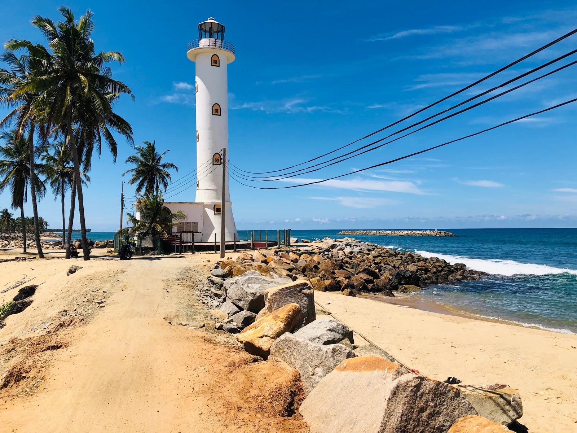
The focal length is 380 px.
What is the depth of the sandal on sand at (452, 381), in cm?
652.0
